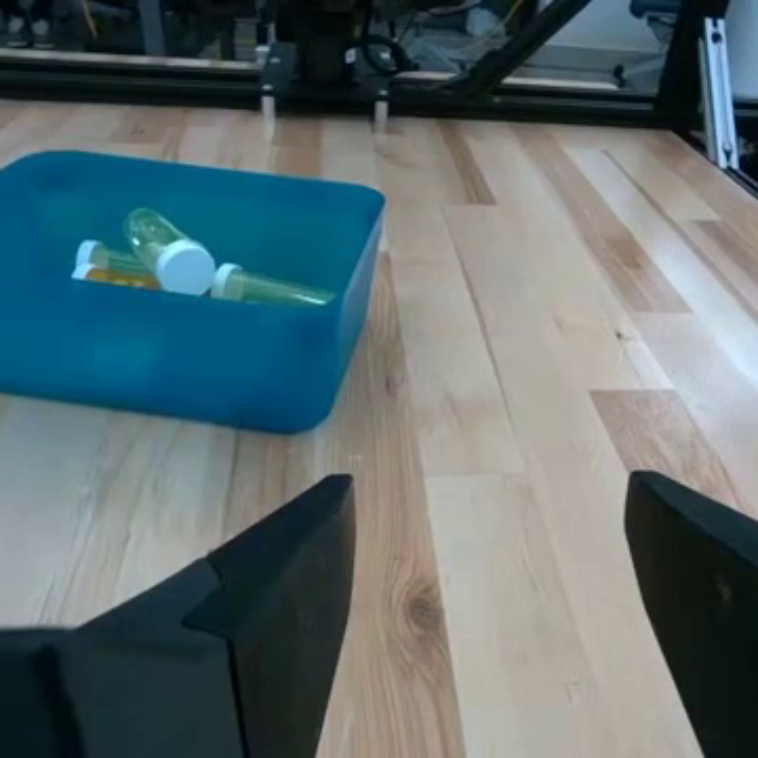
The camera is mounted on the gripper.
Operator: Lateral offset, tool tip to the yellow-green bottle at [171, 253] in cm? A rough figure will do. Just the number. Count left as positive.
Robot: 13
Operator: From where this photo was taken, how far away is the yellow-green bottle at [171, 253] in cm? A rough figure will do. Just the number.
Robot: 31
